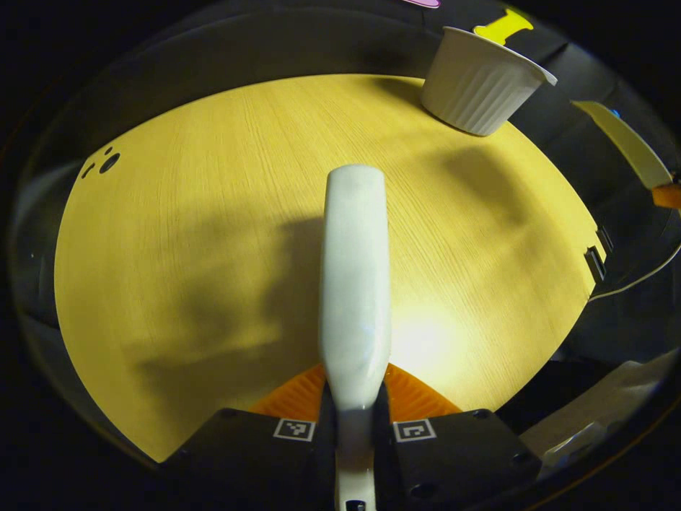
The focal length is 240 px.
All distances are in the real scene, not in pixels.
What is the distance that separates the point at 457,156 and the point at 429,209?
0.390 ft

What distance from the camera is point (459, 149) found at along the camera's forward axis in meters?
0.258

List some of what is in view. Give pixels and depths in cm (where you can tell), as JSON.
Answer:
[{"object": "dustpan", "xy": [633, 149]}, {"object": "broom", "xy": [356, 283], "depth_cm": 8.8}, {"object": "desk", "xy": [179, 268]}, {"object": "garbage bin", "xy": [482, 81]}]

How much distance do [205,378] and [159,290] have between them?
10.4 centimetres

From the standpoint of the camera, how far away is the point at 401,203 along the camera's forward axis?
21.9 cm

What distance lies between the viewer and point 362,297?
0.283 ft

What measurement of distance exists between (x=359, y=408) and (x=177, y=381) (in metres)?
0.197

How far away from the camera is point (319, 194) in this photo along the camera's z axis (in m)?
0.215

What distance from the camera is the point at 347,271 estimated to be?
0.296ft

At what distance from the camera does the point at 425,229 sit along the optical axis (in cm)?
21.4

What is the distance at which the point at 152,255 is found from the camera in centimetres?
17.8

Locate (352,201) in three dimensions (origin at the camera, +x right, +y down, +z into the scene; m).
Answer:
(0.005, -0.027, 0.101)

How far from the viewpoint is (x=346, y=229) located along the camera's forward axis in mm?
97

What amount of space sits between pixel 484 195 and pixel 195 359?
0.372 m

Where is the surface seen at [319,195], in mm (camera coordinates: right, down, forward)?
(-20, -66, 215)
